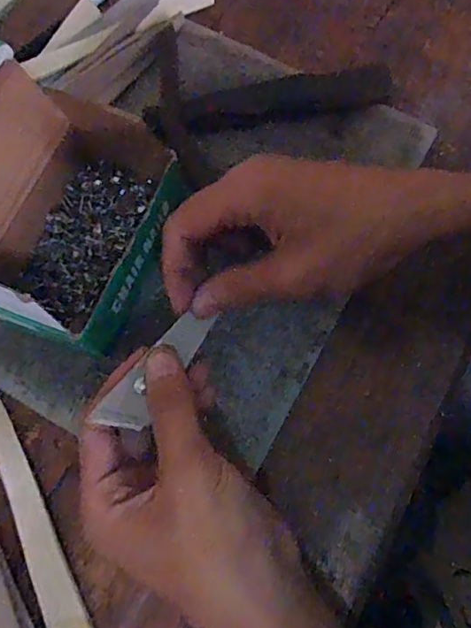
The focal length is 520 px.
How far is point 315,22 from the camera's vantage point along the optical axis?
0.406 meters

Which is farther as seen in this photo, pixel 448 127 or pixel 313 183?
pixel 448 127

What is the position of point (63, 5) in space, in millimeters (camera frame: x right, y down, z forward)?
(-149, -269, 434)

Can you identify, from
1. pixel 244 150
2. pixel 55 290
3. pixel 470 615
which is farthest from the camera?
pixel 470 615

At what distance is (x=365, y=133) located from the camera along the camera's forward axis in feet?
1.150

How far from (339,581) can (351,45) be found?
15.15 inches

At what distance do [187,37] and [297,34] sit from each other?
0.092m

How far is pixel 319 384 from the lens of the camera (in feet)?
1.068

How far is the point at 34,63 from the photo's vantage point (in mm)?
360

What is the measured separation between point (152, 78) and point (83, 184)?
104 millimetres

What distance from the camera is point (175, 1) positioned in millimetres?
394

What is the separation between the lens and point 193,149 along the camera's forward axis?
349mm

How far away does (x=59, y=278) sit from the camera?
32.1 cm

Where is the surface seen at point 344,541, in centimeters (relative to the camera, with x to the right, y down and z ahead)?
(6.3, 12.7, 30.6)

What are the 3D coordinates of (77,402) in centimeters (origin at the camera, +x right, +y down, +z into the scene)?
(-8.9, 4.8, 31.4)

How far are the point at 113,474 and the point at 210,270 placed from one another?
10.1 centimetres

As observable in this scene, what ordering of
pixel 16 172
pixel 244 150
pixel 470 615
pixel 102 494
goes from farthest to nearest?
pixel 470 615
pixel 244 150
pixel 16 172
pixel 102 494

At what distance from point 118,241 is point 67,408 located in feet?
0.334

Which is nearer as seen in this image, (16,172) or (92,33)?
(16,172)

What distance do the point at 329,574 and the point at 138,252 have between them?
21.1cm

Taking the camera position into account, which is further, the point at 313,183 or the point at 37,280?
the point at 37,280

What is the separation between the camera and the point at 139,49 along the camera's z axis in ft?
1.242

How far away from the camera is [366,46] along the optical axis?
397mm
